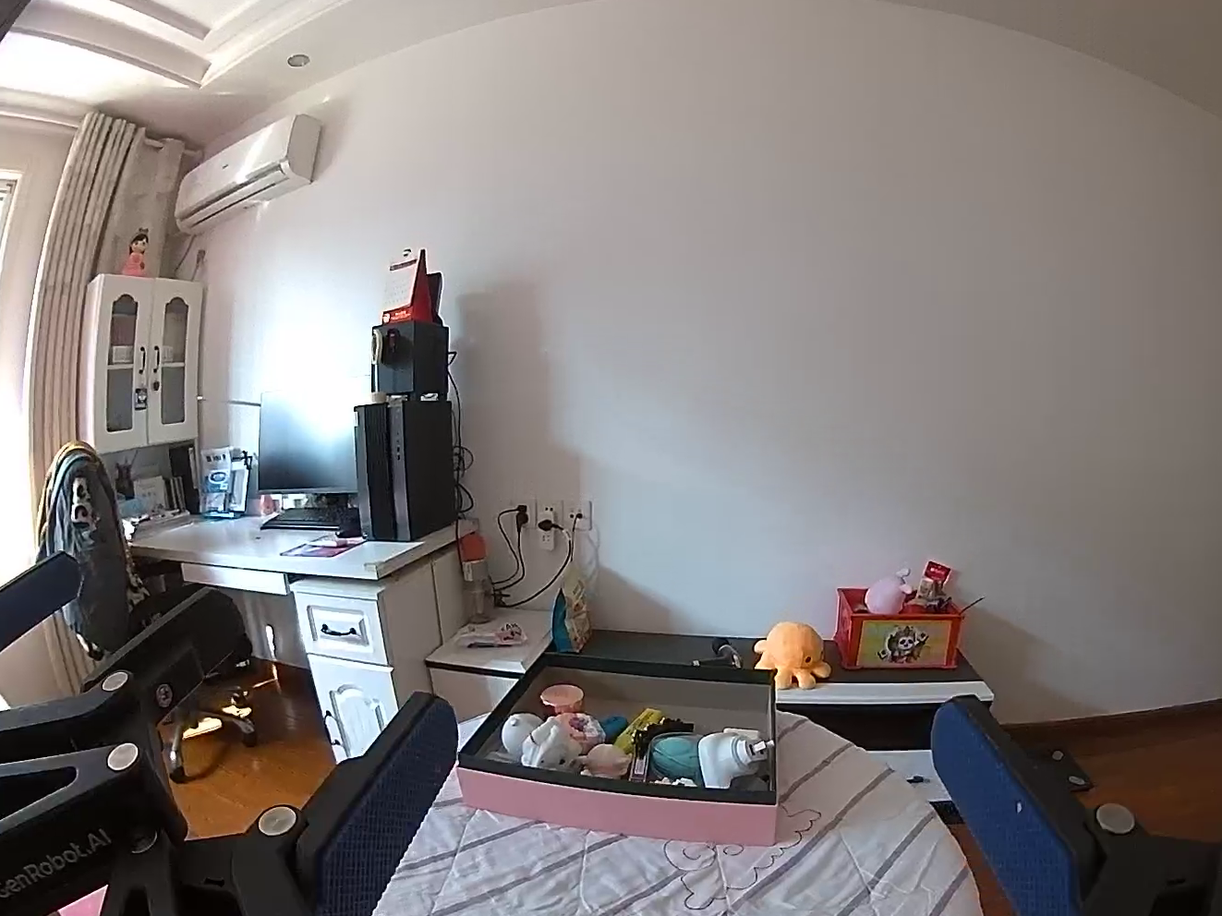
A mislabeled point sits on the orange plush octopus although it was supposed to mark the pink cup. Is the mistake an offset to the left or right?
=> Right
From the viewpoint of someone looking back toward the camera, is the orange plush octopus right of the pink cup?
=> No
